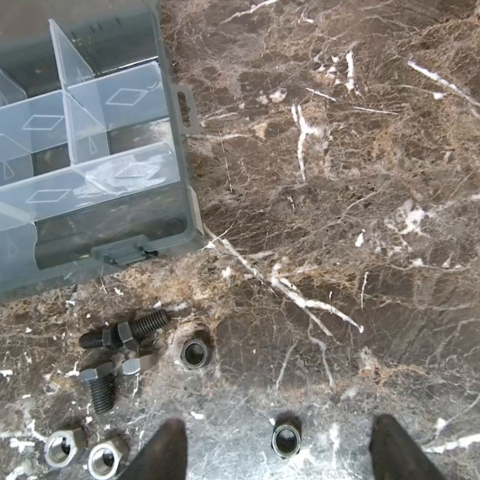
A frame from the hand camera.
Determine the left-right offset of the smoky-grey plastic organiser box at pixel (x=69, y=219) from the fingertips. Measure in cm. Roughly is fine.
left: 19
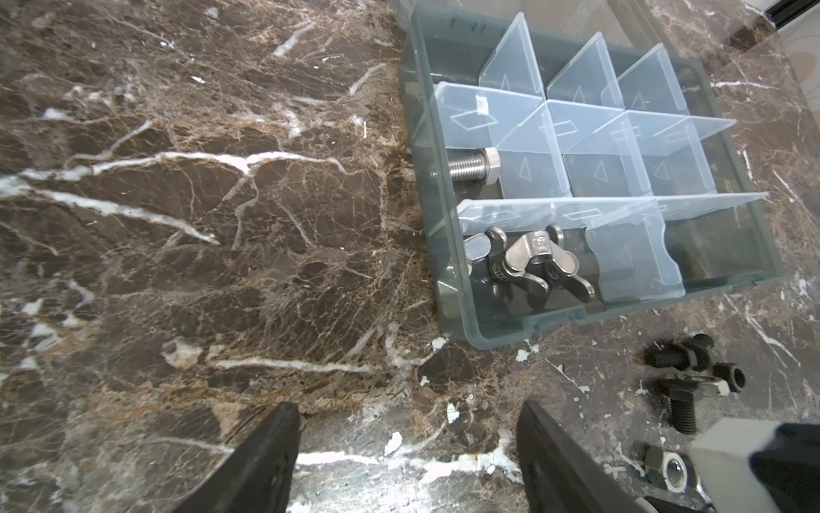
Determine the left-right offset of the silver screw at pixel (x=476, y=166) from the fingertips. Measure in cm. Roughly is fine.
right: 5
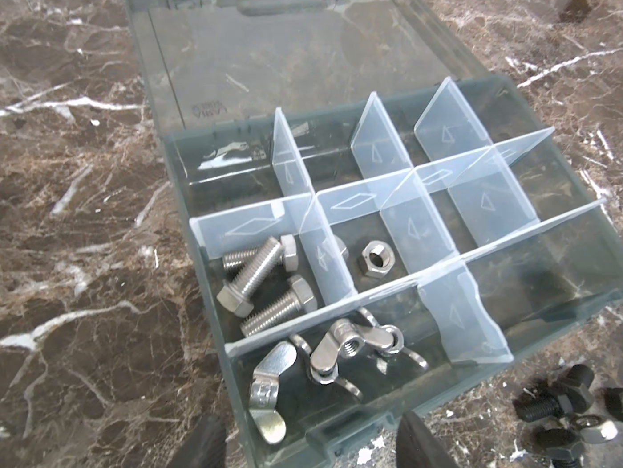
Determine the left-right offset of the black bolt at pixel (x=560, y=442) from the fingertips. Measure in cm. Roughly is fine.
right: 17
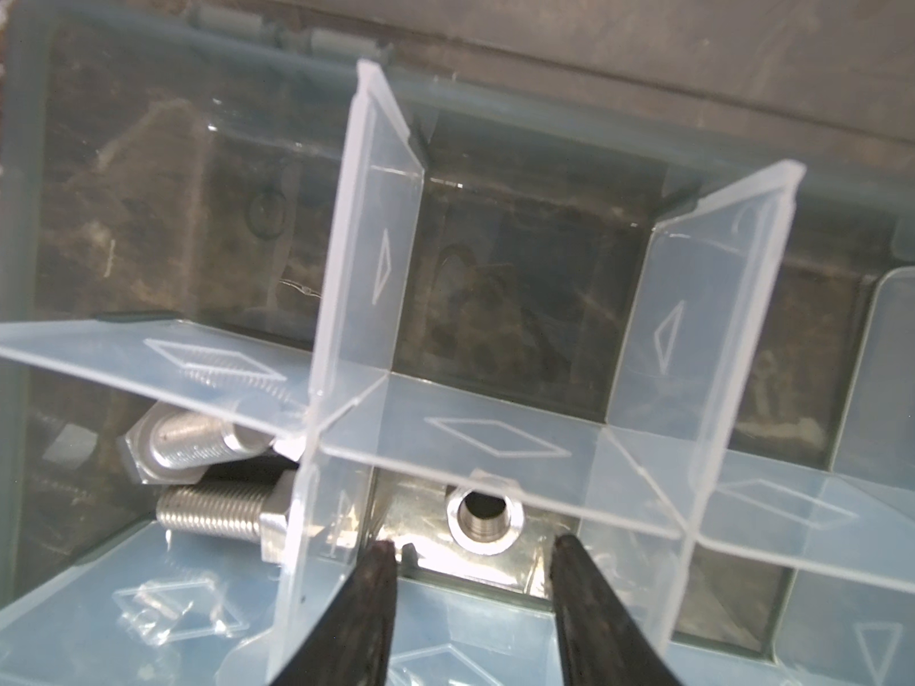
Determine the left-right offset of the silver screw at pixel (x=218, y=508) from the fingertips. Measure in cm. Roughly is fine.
left: 8
